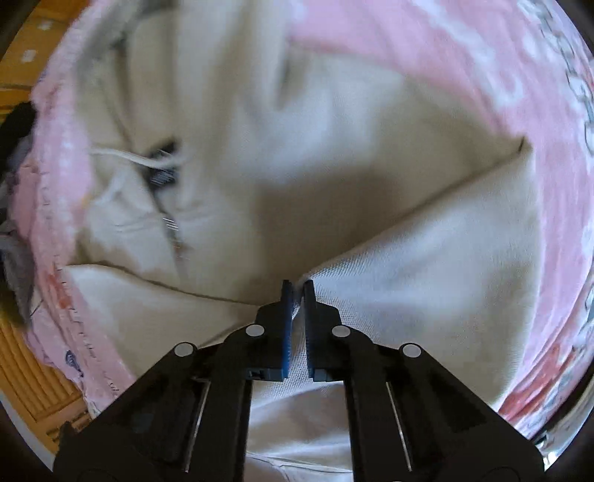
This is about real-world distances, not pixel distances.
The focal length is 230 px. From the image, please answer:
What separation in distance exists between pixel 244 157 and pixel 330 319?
0.124 m

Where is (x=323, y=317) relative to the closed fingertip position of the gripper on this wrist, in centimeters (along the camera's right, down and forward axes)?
(1.0, 0.0, -3.8)

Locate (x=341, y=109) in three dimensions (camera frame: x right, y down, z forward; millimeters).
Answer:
(32, -88, 145)

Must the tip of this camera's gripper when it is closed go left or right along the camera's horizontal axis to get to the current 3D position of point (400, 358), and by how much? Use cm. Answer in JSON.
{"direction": "right", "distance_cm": 3.6}

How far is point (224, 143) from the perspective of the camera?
0.513 ft

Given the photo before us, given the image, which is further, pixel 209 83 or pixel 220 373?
pixel 209 83

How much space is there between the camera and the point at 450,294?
13.9 cm

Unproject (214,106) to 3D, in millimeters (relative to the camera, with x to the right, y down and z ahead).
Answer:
(-67, -101, 155)

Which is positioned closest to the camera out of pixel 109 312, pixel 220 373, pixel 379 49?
pixel 220 373

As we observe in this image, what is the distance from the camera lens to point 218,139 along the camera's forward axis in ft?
0.515

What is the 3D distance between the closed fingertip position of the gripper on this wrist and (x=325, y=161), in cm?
9.0

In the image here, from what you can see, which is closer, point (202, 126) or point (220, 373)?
point (220, 373)

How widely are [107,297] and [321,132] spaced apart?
0.861 ft

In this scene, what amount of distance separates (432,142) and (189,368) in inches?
7.89

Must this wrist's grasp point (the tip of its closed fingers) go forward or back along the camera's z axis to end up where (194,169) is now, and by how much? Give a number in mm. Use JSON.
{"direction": "forward", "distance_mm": 33}

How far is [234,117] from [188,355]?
0.516ft

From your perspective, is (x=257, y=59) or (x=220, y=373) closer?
(x=220, y=373)

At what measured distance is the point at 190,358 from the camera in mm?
65

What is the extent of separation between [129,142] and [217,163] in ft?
0.361

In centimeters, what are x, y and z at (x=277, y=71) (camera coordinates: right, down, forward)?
(-1.6, -12.5, 14.5)

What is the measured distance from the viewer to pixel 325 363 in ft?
0.227

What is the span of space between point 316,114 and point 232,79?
7.8cm

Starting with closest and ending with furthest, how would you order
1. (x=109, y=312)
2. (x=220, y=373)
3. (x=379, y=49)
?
1. (x=220, y=373)
2. (x=379, y=49)
3. (x=109, y=312)

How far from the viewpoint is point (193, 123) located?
0.159 m

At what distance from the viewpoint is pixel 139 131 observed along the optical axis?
165mm

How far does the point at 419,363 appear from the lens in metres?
0.061

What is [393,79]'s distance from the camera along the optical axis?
0.454 ft
